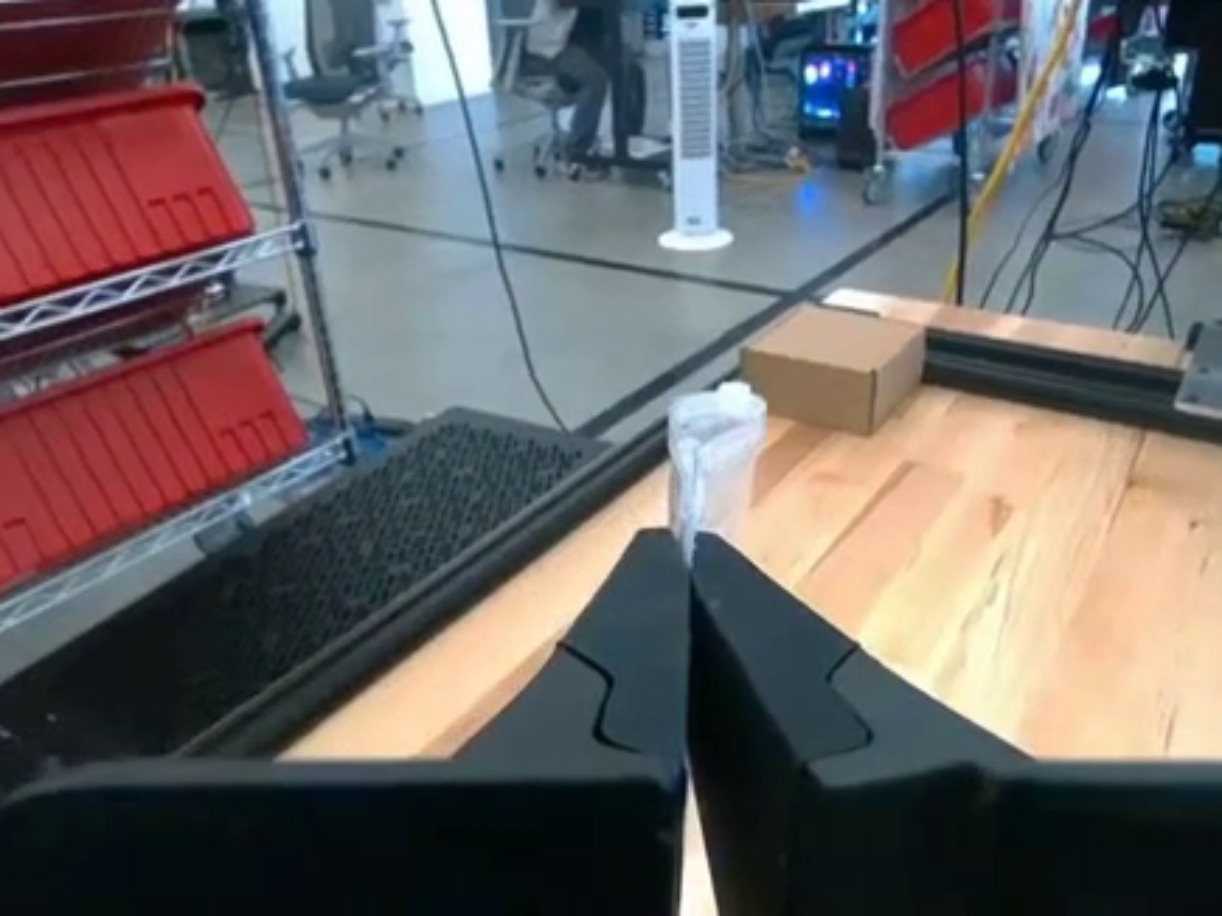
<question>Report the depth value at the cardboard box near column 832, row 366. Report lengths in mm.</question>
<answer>Approximately 649 millimeters.</answer>
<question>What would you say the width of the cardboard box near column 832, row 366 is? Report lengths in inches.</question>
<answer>Approximately 5.2 inches.</answer>
